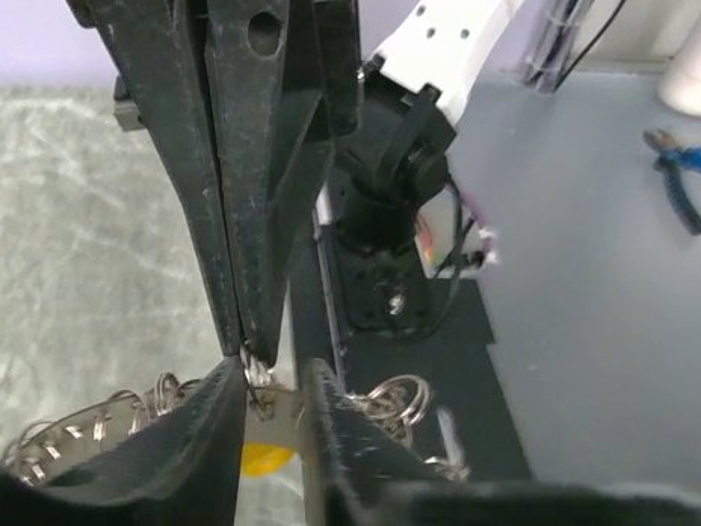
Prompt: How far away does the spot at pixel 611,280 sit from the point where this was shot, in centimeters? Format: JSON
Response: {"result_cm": 53.1}

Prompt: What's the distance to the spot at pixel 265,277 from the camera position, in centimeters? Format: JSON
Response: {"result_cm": 14.1}

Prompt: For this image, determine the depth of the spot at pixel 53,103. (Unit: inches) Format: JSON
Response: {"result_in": 23.5}

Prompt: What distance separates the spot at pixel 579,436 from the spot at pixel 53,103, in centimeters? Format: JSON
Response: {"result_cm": 57.7}

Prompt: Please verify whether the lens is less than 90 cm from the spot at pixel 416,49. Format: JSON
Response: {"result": true}

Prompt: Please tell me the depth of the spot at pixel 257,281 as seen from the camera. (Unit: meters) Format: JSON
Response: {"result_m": 0.140}

